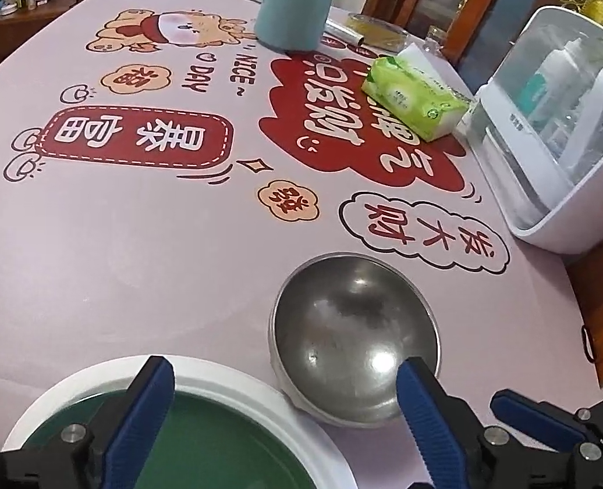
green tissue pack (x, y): (411,99)
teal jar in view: Yes.
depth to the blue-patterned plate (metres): No blue-patterned plate visible.
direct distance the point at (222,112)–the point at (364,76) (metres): 0.284
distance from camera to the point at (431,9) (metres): 0.991
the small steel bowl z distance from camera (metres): 0.222
